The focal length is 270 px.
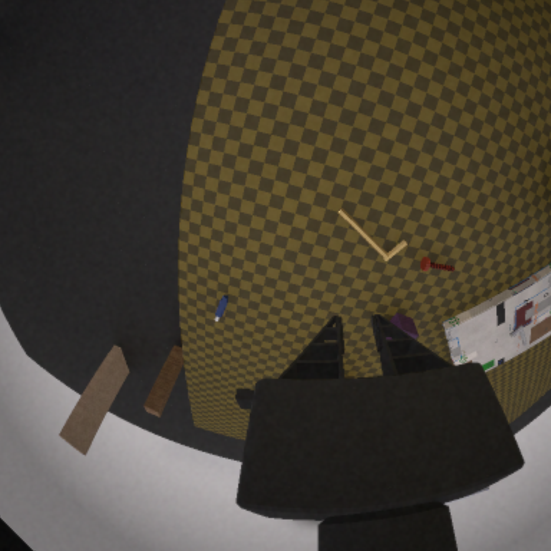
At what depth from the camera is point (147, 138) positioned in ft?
3.62

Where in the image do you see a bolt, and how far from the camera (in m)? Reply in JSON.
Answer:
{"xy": [434, 264], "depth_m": 0.238}

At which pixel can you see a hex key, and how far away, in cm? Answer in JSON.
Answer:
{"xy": [369, 238], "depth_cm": 23.7}

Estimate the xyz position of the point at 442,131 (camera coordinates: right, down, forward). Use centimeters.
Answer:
(14.1, -12.1, 17.3)

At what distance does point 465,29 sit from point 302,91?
0.537ft

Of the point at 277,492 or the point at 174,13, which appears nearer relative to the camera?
the point at 277,492

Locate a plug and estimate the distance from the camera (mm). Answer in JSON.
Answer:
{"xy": [221, 307], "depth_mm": 311}

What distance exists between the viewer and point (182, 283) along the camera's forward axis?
31.4cm

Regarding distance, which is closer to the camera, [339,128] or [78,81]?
[339,128]

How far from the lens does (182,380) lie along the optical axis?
2246 mm

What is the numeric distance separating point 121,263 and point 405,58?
182.7cm

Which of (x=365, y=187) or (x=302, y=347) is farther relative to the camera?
(x=302, y=347)

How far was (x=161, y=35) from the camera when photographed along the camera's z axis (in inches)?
31.70

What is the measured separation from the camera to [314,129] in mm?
195

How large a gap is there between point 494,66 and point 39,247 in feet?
9.20

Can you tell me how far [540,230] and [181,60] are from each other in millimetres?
1350

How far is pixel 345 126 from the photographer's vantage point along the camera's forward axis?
0.622 ft

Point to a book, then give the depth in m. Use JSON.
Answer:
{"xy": [514, 310], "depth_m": 0.249}

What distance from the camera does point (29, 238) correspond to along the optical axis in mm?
1725

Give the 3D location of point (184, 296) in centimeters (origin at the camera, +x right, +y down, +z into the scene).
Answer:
(-11.4, 2.8, 32.5)

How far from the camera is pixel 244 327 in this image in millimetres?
337
